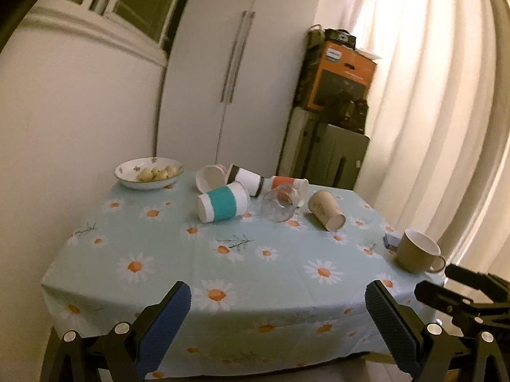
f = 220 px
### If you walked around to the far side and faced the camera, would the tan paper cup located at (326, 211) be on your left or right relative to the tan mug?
Right.

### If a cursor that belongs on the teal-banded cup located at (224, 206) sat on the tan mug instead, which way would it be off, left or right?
Right.

